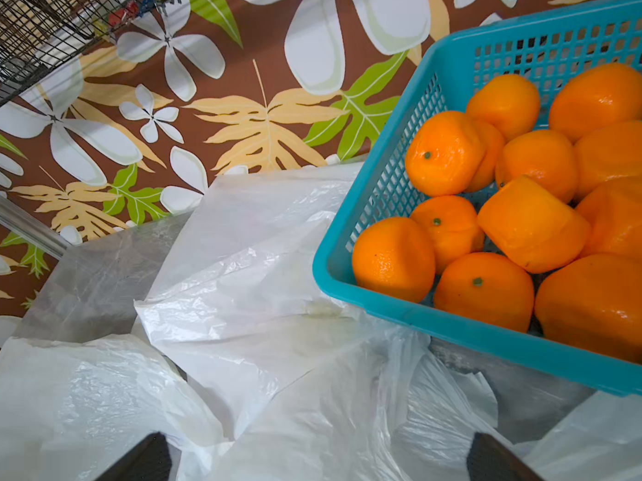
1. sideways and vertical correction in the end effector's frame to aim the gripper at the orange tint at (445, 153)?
118 mm right, 53 mm up
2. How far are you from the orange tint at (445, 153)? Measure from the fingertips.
275 mm
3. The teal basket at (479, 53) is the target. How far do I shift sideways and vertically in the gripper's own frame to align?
188 mm right, 142 mm up
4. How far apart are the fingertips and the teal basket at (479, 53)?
439 mm
